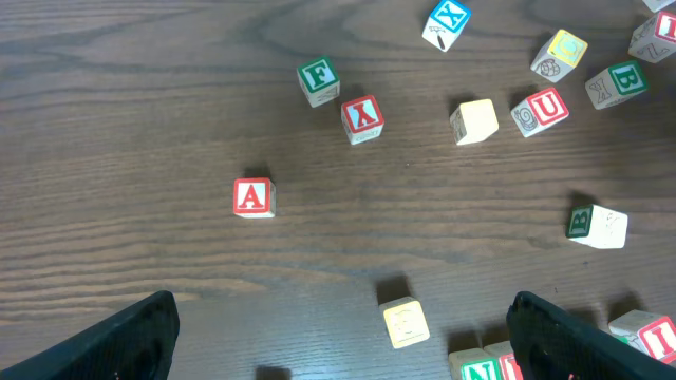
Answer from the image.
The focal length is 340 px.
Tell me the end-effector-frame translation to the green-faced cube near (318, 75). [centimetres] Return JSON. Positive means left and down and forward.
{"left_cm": 1.9, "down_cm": -3.0, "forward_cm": 25.2}

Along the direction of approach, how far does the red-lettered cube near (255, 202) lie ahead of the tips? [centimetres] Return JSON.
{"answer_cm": 18.2}

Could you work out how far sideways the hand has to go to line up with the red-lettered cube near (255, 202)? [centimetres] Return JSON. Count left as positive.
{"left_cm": 7.1}

